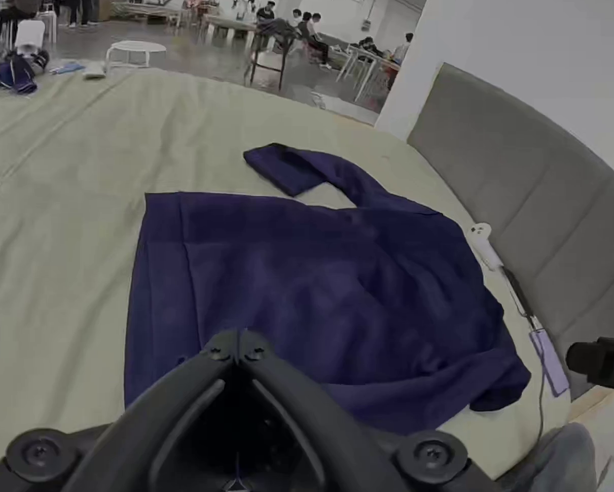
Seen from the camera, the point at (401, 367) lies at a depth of 318 mm.
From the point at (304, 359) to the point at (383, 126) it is 1517 mm.
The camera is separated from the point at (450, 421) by 296 mm.
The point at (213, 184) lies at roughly 432 mm from the camera.
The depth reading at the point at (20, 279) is 198 mm.
